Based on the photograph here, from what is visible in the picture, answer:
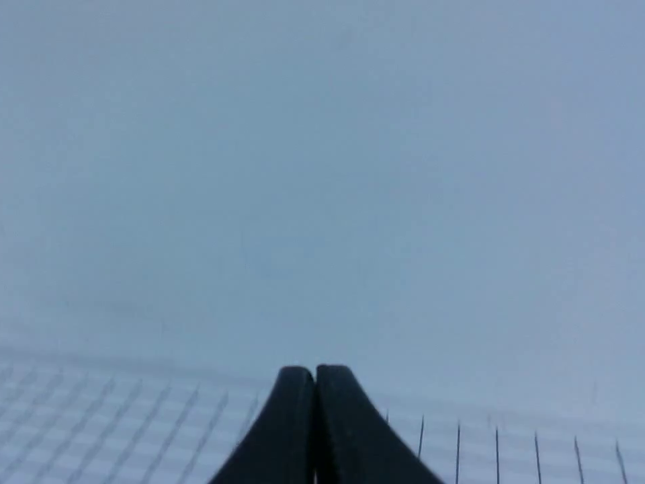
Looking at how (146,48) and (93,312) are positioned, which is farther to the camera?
(93,312)

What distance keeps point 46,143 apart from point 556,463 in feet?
2.344

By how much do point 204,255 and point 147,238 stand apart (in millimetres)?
77

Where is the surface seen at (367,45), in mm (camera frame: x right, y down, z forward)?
(44, -191, 598)

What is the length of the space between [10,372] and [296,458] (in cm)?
95.8

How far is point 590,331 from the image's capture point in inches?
27.49

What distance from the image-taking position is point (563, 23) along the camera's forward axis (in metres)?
0.557

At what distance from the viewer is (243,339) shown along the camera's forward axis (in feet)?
2.627

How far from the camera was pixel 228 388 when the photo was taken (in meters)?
0.839

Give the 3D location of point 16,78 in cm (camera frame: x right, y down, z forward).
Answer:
(-35.3, -18.9, 69.5)

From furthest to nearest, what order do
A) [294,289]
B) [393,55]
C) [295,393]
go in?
[294,289]
[393,55]
[295,393]

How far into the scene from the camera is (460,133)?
62.2cm

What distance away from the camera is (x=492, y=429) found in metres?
0.775

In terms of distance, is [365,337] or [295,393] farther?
[365,337]

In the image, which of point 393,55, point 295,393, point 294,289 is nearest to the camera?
point 295,393

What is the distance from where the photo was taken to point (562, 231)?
2.142 feet

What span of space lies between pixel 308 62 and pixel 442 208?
20.9 cm

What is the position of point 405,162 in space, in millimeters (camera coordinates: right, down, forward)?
(87, -84, 648)

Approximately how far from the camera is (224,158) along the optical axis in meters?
0.688

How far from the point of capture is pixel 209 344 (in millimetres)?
815

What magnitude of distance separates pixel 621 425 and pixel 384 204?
0.393 metres

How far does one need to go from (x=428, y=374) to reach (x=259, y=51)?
43.4cm

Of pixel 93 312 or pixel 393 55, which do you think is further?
pixel 93 312
